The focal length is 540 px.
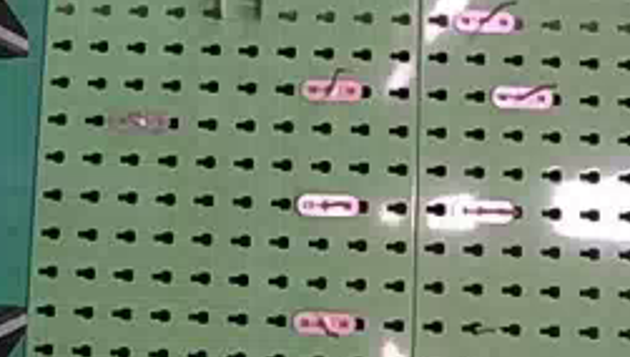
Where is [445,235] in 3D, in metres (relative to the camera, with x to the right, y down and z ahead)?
(0.189, 0.083, 0.824)

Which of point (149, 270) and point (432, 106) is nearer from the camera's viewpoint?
point (149, 270)

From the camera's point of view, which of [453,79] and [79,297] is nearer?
[79,297]

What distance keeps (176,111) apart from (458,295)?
0.497 m

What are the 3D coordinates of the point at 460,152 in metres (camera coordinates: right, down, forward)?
(0.213, -0.039, 0.833)

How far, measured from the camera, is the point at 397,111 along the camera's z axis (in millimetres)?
829

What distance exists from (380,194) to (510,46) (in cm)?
29.9

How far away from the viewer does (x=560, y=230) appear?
33.03 inches

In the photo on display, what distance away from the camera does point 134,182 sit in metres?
0.787

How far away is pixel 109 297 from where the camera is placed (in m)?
0.775

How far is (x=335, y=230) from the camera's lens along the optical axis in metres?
0.810

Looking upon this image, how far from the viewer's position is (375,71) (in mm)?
829

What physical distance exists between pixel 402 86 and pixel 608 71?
0.310 m

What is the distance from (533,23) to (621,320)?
45.6 centimetres

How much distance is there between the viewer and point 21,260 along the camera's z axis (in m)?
0.765

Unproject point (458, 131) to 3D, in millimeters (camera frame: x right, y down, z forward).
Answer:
(210, -69, 834)

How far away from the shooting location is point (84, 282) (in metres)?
0.771

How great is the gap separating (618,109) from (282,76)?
505 millimetres

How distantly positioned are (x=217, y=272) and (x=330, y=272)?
0.167 meters

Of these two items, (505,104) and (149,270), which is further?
(505,104)

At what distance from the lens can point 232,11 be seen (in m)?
0.818
